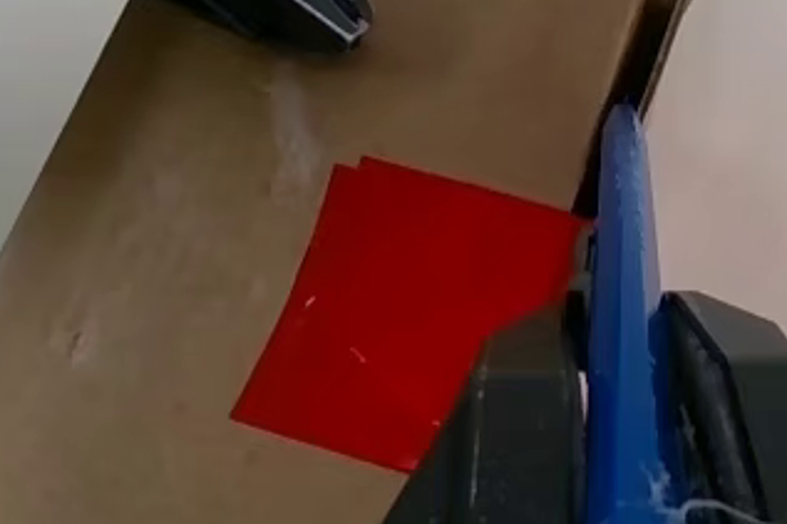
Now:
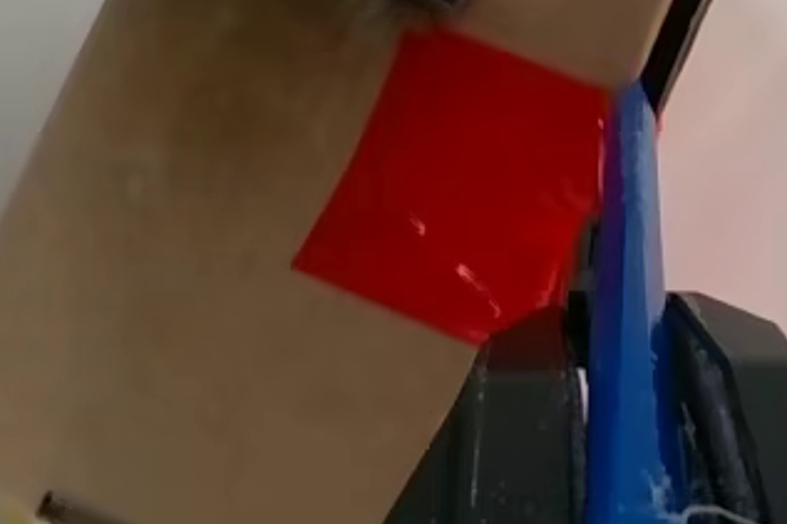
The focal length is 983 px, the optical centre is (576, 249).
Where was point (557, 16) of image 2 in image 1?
[485, 139]
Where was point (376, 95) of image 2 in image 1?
[305, 227]
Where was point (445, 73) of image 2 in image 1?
[375, 201]
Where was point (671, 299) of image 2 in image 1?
on the gripper
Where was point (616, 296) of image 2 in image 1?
on the gripper
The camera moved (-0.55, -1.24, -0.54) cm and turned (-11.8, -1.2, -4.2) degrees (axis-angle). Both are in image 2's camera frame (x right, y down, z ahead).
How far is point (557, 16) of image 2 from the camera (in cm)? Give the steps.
Match in image 1: (485, 139)
Lens distortion: small
Corrected for the turn = (485, 139) rotated by (11.8, 1.2, 4.2) degrees = (518, -79)
Parallax in y = -79 − 16 = -95 px
Pixels from centre = -79 − 249 = -328 px
Depth = (focal length × move down − pixels from centre × move ahead) / parallax = (983 × (-1.24) − (-328) × (-0.54)) / (-95) = (-1218.92 − 177.12) / (-95) = -1396.04 / (-95) = 14.7 cm
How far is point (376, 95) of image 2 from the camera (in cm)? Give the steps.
Match in image 1: (305, 227)
Lens distortion: small
Corrected for the turn = (305, 227) rotated by (11.8, 1.2, 4.2) degrees = (330, 2)
Parallax in y = 2 − 95 = -93 px
Pixels from centre = 2 − 249 = -247 px
Depth = (focal length × move down − pixels from centre × move ahead) / parallax = (983 × (-1.24) − (-247) × (-0.54)) / (-93) = (-1218.92 − 133.38) / (-93) = -1352.3 / (-93) = 14.5 cm
